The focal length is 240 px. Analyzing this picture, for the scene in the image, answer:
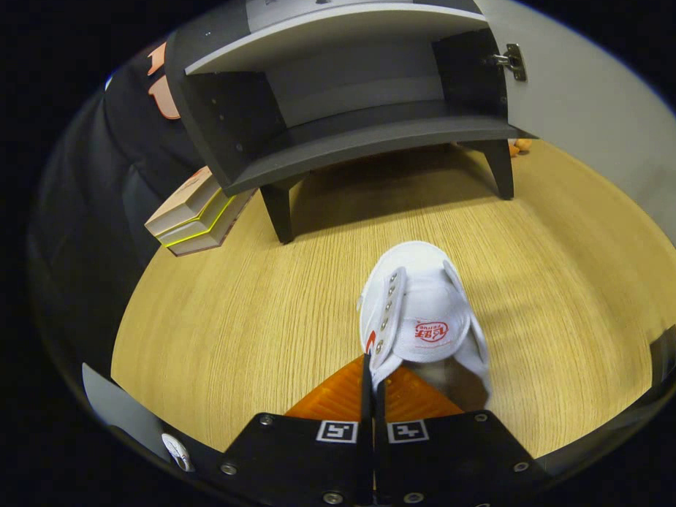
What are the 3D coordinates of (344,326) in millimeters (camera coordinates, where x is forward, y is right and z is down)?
(204, 4, 74)

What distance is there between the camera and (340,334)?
7.86 inches

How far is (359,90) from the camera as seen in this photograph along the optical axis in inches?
14.40

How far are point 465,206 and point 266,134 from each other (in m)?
0.329

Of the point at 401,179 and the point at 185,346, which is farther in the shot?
the point at 401,179

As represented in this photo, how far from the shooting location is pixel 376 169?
41.5 centimetres

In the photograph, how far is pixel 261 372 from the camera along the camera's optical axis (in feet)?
0.638

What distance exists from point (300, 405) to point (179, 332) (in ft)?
0.967

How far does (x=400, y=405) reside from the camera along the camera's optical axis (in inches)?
3.23

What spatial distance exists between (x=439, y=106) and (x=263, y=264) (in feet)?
1.262

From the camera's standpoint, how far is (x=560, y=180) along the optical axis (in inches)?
9.43

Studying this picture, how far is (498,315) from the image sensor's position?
0.156m

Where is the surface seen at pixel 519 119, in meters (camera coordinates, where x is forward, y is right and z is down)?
(0.150, 0.172, -0.160)

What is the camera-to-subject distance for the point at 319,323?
8.47 inches

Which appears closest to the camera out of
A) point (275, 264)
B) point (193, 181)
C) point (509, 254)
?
point (509, 254)

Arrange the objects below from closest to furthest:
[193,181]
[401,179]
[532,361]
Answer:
[532,361]
[401,179]
[193,181]

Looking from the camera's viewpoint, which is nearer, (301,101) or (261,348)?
(261,348)

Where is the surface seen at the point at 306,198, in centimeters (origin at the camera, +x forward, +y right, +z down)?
(41.4, -5.8, -11.2)

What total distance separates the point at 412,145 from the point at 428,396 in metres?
0.233

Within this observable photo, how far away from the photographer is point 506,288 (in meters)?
0.170

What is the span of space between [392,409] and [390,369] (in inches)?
1.31

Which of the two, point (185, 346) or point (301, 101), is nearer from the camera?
point (185, 346)

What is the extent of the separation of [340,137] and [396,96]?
261mm
